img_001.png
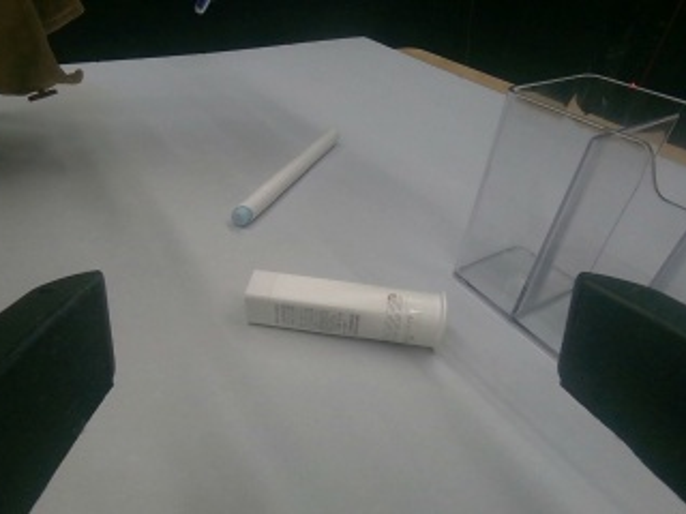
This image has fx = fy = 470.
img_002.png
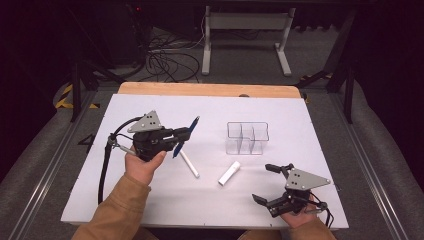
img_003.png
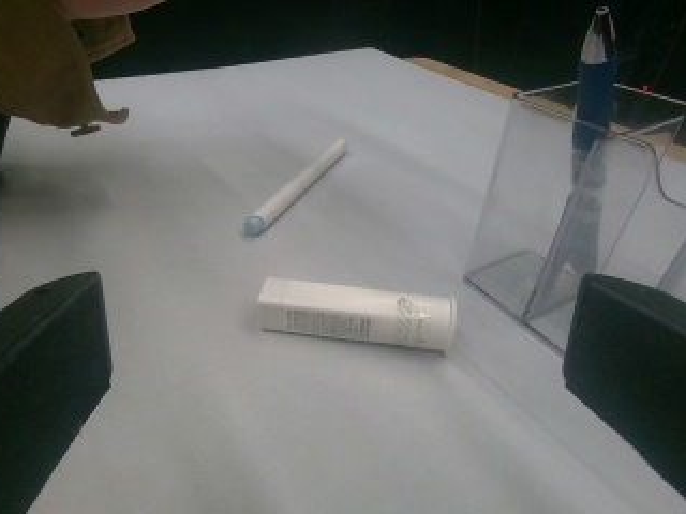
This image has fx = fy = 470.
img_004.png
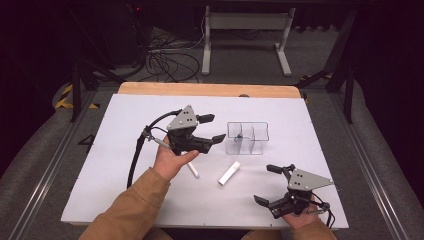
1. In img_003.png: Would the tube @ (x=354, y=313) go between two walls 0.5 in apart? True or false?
false
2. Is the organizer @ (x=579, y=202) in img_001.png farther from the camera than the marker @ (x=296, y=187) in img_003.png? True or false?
false
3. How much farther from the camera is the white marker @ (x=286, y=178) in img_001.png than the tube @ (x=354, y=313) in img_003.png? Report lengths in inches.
4.3 in
